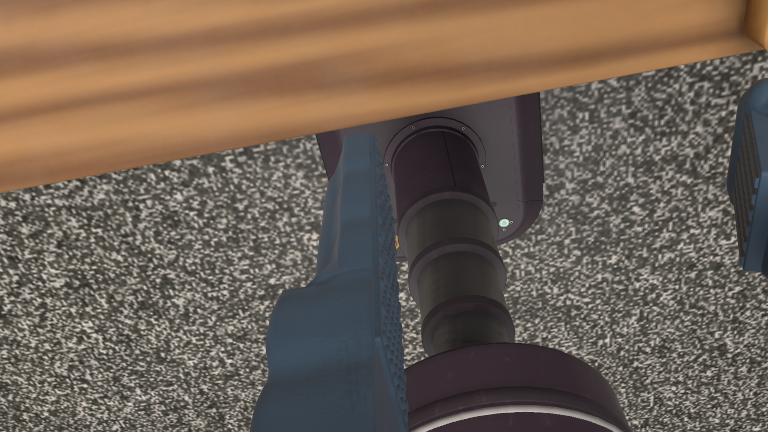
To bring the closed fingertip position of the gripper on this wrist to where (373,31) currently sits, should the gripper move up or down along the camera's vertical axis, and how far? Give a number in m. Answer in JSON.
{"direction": "up", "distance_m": 0.097}

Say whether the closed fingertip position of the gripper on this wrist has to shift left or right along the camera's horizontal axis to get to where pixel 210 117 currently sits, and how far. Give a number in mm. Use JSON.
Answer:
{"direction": "left", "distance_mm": 112}

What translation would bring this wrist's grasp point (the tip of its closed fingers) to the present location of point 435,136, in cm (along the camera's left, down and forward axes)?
(-9.2, -13.0, 89.5)

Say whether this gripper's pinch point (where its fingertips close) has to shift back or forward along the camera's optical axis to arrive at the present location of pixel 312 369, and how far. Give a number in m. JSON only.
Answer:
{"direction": "back", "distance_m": 0.089}

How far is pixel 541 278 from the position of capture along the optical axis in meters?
1.62

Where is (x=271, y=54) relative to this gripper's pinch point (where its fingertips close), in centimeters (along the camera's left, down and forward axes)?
(6.9, -8.5, 16.8)

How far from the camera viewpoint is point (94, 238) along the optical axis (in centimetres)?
150.0

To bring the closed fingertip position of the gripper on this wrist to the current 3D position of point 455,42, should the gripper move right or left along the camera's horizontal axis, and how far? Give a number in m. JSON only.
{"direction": "right", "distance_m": 0.042}

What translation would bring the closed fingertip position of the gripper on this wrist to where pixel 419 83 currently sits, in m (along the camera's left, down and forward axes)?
(-0.022, -0.070, 0.181)

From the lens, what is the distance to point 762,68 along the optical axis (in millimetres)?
1299

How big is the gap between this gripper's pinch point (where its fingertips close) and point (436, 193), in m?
0.74

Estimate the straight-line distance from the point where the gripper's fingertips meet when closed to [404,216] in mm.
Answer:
763

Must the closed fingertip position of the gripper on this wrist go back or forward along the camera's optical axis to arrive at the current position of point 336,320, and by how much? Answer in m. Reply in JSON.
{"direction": "back", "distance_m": 0.081}

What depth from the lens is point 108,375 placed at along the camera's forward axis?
1.78 m

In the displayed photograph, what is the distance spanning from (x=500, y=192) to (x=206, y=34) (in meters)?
0.92

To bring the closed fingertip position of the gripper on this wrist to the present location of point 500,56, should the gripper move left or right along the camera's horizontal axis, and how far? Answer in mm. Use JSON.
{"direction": "right", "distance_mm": 71}

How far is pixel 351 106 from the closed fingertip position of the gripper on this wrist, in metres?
0.20

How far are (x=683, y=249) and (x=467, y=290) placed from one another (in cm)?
102.7

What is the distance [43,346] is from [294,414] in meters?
1.88

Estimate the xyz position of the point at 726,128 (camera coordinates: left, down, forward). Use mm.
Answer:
(-770, -197, 1378)
